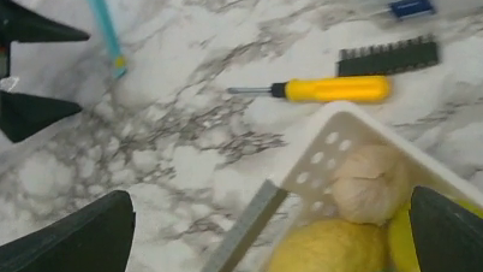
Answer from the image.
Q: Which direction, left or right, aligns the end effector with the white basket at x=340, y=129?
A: Right, that's it.
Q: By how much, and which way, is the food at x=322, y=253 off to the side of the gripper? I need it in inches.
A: Close to 1 in right.
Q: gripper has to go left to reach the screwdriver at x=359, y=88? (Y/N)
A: N
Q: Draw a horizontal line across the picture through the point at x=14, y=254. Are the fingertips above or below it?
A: In the picture, the fingertips are above the point at x=14, y=254.
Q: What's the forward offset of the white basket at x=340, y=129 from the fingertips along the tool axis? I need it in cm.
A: Still 10 cm.
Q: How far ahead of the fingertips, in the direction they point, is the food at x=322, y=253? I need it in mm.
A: Roughly 43 mm.
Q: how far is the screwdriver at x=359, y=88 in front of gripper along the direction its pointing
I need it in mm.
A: Approx. 165 mm.
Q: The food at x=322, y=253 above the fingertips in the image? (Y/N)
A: N.
